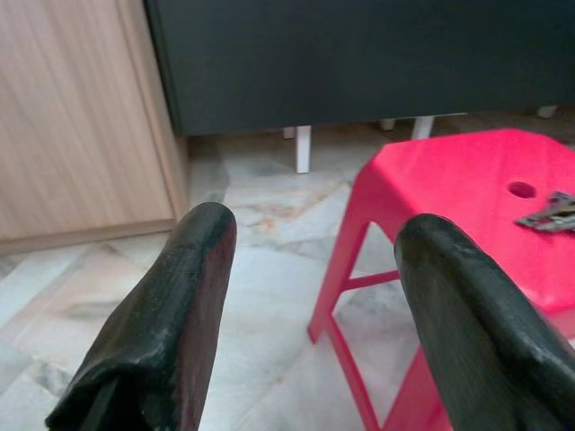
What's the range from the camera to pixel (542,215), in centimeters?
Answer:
35.1 centimeters
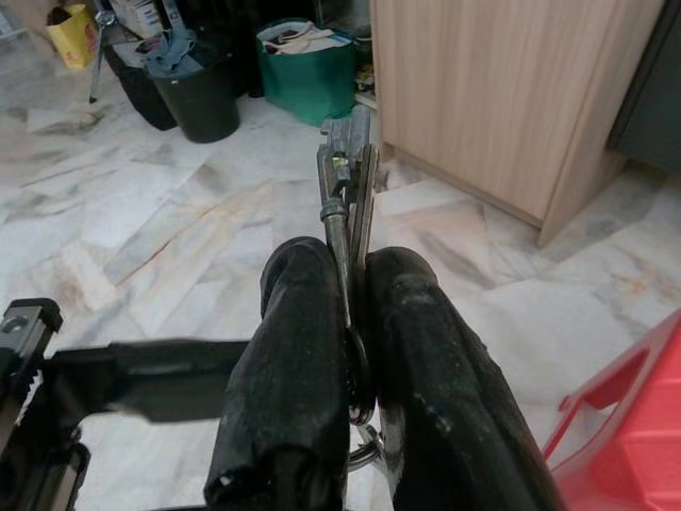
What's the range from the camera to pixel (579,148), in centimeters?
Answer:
91.2 centimeters
